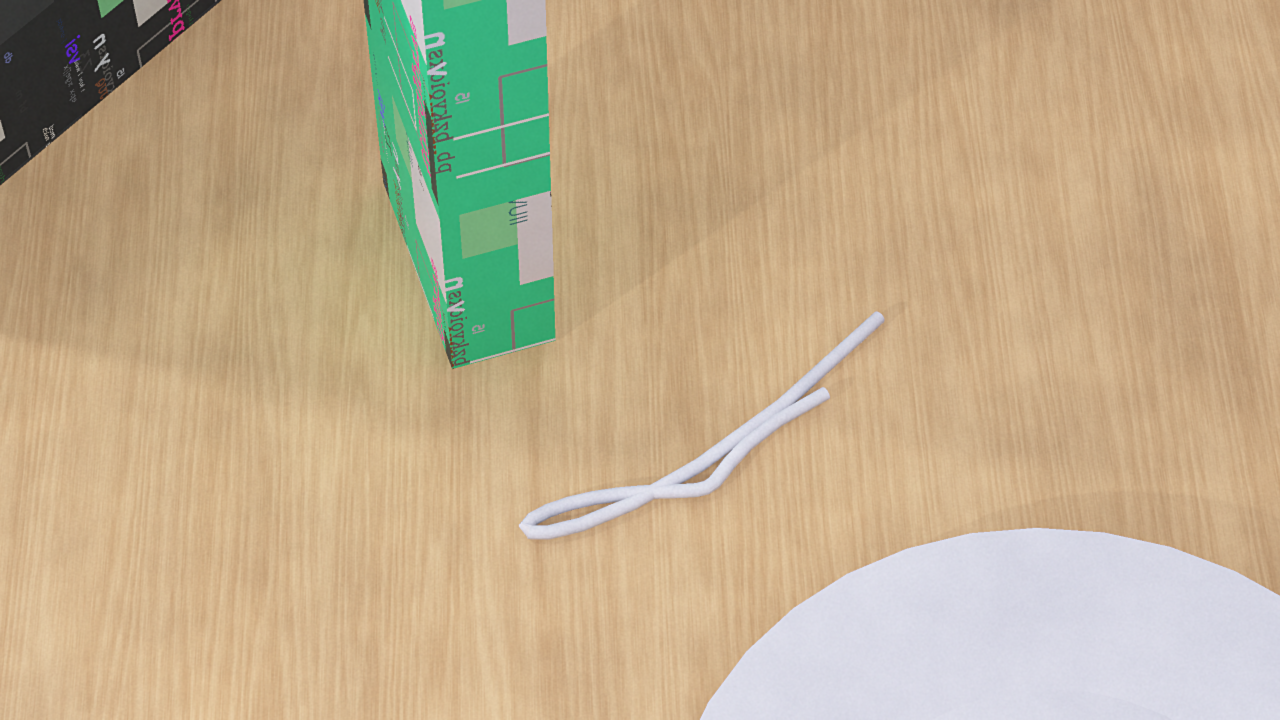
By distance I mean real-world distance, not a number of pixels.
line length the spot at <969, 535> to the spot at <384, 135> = 24.0 cm.
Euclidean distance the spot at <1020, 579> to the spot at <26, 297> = 35.1 cm.
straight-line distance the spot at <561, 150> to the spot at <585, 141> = 0.9 cm.
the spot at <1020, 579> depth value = 89.1 cm.
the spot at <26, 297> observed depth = 96.6 cm.
